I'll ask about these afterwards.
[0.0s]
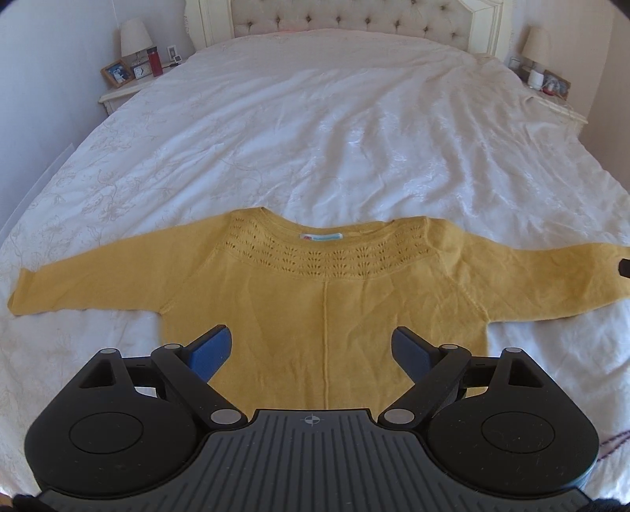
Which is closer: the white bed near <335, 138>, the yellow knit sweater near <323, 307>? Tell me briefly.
The yellow knit sweater, by the look of it.
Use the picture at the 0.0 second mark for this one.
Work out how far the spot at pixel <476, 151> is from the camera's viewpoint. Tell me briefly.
57.3 centimetres or so.
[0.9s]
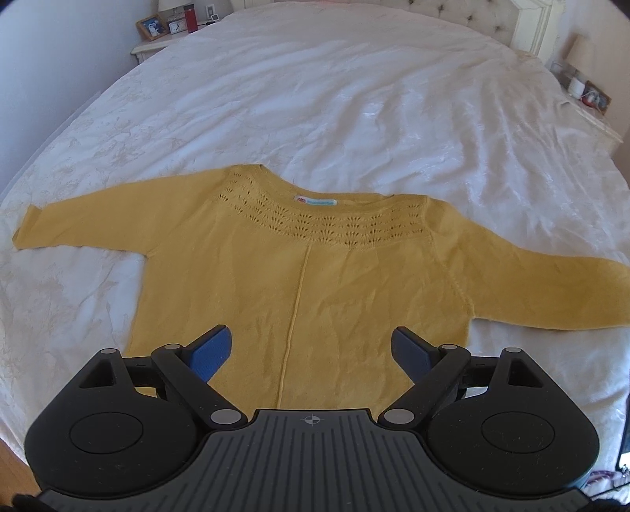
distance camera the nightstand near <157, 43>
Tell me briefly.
About 112.6 centimetres from the camera.
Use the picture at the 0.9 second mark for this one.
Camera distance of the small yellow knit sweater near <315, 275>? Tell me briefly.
Estimated at 35.8 centimetres.
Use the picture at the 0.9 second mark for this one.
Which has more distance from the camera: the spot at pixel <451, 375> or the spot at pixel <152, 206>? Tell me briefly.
It's the spot at pixel <152, 206>.
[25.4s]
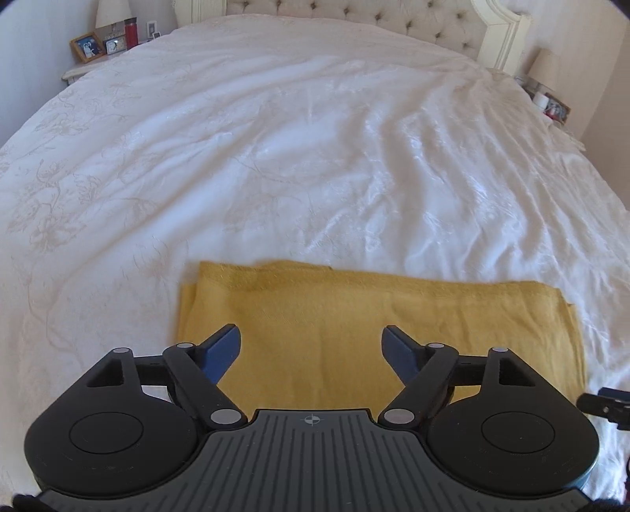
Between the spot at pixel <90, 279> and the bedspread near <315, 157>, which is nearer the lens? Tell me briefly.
It looks like the spot at pixel <90, 279> is nearer.
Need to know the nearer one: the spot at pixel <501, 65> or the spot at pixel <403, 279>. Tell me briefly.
Should be the spot at pixel <403, 279>.
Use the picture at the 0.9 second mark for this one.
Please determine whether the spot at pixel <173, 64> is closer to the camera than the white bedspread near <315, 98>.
No
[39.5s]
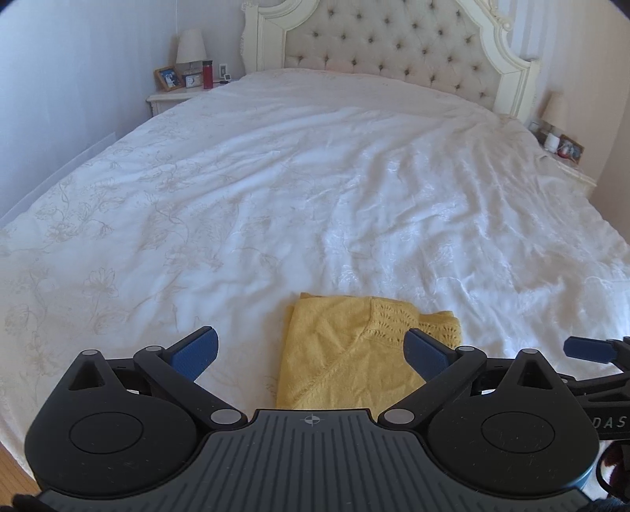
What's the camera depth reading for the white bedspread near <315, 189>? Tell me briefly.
The white bedspread near <315, 189> sits about 57.8 centimetres away.
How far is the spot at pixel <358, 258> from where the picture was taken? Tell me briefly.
That's 45.7 centimetres.
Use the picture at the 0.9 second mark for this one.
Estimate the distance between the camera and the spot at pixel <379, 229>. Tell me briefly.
Roughly 39.0 centimetres from the viewpoint.
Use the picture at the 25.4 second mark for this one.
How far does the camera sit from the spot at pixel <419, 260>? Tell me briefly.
About 28.5 centimetres.
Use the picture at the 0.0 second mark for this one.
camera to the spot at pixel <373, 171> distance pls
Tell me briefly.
Estimated at 51.1 centimetres.
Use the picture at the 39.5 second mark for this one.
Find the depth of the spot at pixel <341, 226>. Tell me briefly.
About 50.6 centimetres.
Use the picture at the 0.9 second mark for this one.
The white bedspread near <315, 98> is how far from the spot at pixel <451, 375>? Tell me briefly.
Roughly 62.9 centimetres in a straight line.
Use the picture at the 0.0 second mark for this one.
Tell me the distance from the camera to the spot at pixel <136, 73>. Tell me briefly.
Maybe 120.7 centimetres.
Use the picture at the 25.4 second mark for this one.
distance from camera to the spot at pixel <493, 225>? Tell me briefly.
That's 33.6 centimetres.
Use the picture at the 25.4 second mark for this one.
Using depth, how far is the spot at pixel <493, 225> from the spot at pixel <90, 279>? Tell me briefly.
Best guess: 46.2 centimetres.
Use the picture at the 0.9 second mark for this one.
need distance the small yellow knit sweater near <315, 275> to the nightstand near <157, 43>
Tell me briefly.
Straight line: 170.7 centimetres.
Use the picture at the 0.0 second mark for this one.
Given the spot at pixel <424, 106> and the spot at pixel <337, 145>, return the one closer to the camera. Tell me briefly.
The spot at pixel <337, 145> is nearer the lens.
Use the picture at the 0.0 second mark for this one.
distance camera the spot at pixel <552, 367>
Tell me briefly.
That's 29.3 centimetres.
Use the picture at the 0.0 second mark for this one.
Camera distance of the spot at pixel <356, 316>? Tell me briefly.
That's 35.7 centimetres.
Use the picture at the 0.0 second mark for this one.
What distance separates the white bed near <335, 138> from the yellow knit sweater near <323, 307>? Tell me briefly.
39.3 centimetres or so.
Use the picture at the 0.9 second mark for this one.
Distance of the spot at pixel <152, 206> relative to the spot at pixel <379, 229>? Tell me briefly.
approx 34.5 centimetres
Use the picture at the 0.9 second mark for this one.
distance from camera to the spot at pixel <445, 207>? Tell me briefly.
Roughly 39.8 centimetres.
